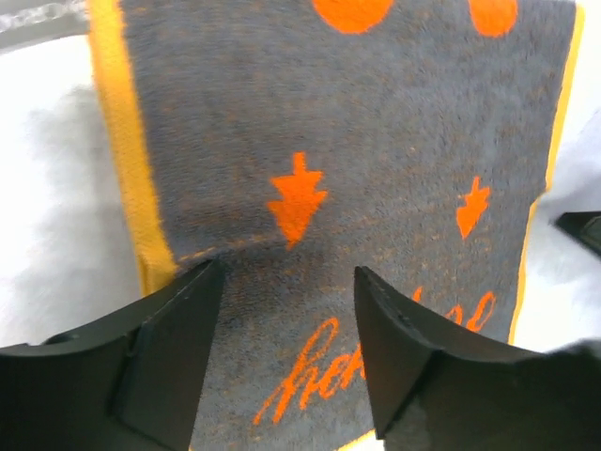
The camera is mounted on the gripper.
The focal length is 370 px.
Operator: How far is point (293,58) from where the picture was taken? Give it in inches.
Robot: 5.4 inches.
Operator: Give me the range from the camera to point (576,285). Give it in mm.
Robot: 329 millimeters.
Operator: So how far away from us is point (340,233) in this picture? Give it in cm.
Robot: 17.1 centimeters.
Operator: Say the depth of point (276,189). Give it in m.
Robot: 0.148 meters.
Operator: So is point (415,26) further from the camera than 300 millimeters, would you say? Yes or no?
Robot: No.
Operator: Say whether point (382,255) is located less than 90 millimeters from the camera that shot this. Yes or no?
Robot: No.
